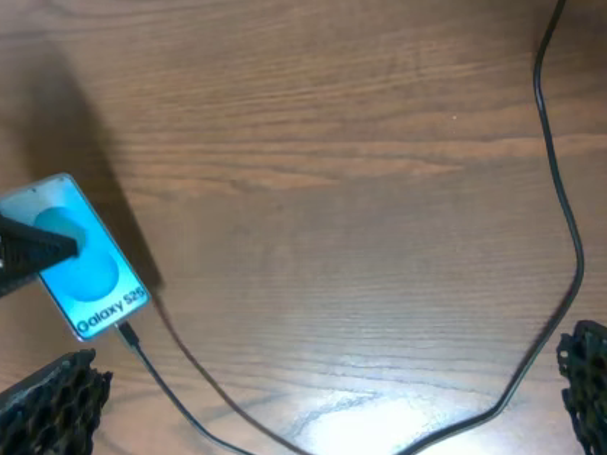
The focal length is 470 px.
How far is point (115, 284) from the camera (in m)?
0.421
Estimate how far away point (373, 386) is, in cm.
38.8
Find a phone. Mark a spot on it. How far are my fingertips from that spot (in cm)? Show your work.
Where the fingertips would meet: at (311, 378), depth ≈ 9.5 cm
Phone: at (96, 289), depth ≈ 41.2 cm
Ahead = object depth - fingertip depth = 41.2 - 9.5 = 31.7 cm
Right of the fingertips ≈ -19.0 cm
Down from the fingertips ≈ 3.8 cm
Total distance = √(ahead² + right² + down²) = √(31.7² + (-19.0)² + 3.8²) = 37.2 cm
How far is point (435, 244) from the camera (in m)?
0.384
